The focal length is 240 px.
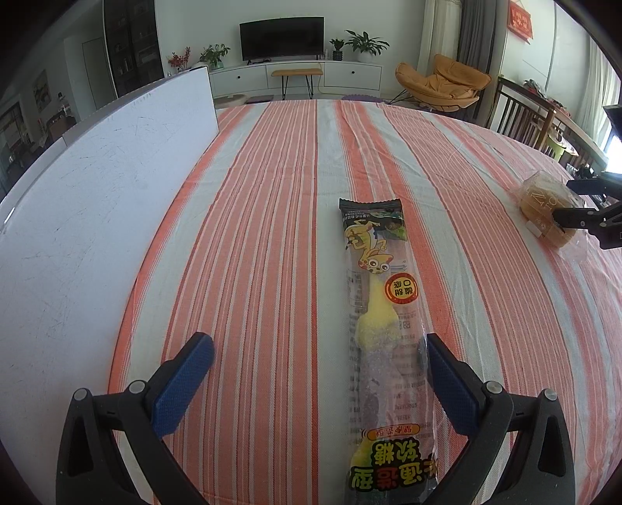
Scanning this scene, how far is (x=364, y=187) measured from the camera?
7.33 inches

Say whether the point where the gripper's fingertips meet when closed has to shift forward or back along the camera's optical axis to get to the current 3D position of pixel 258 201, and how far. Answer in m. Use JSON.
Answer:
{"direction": "forward", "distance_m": 0.045}

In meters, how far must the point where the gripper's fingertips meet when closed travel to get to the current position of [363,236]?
0.061

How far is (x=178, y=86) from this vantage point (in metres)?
0.147

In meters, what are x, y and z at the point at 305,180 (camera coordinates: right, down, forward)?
(-0.007, -0.072, 0.191)

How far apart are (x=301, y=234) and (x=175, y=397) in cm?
11.9

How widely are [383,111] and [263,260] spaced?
337 millimetres

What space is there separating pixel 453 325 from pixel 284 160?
19.7 centimetres

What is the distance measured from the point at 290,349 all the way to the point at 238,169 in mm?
173

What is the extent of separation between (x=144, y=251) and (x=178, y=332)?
7.3 centimetres

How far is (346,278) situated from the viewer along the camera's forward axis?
0.442ft

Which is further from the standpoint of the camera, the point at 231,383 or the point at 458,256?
the point at 458,256

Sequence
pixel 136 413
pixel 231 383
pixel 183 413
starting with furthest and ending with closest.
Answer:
pixel 231 383, pixel 183 413, pixel 136 413

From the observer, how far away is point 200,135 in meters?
0.216

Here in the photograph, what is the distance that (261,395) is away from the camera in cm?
9.7

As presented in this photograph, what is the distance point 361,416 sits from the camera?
83mm

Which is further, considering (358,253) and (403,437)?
(358,253)

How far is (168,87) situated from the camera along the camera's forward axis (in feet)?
0.436

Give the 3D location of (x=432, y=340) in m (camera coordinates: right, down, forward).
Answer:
(0.055, 0.035, 0.098)

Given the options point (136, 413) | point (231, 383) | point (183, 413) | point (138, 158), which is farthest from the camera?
point (138, 158)

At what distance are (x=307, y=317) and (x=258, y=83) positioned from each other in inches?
105.53

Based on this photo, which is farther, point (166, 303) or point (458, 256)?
point (458, 256)

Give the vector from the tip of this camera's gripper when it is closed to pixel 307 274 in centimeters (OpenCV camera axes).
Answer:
(-0.3, -3.0, 0.6)

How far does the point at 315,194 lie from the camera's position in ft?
0.590

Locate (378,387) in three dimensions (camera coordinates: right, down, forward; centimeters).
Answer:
(2.7, 5.1, 8.8)

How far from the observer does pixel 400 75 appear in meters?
1.310

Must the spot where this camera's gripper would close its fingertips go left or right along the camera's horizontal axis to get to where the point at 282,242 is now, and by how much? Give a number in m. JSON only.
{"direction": "left", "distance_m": 0.020}
